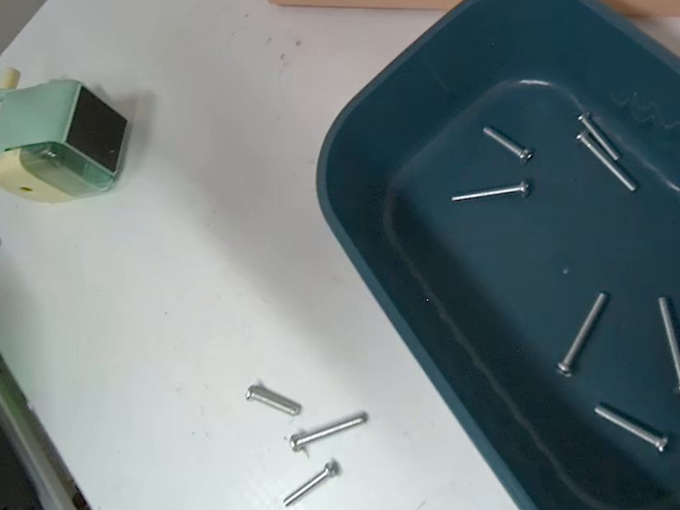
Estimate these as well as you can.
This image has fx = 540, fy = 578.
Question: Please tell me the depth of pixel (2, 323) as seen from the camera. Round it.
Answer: 44 cm

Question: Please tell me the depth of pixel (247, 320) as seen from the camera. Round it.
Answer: 35 cm

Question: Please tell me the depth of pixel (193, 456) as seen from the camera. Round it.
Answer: 34 cm

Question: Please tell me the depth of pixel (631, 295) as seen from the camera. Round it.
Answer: 26 cm

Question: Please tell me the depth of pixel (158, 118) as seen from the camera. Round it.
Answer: 44 cm

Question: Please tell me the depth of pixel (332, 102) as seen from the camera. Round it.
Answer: 38 cm

